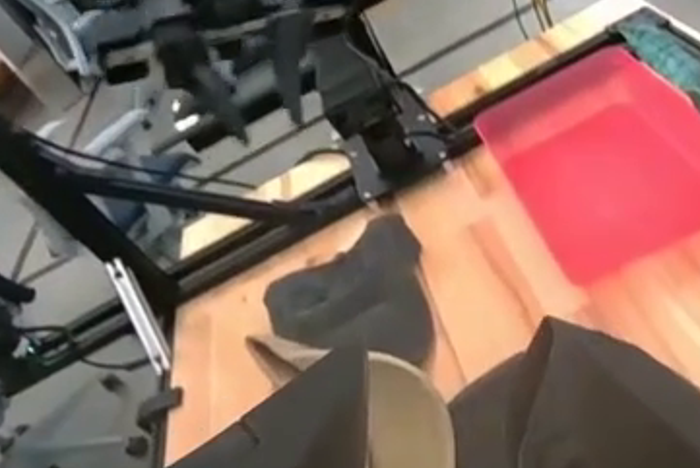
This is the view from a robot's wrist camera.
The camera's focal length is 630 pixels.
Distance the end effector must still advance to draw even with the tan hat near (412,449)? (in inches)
~13.2 in.
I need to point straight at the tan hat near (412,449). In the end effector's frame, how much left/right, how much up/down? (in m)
0.016 m to the left; 0.270 m down.
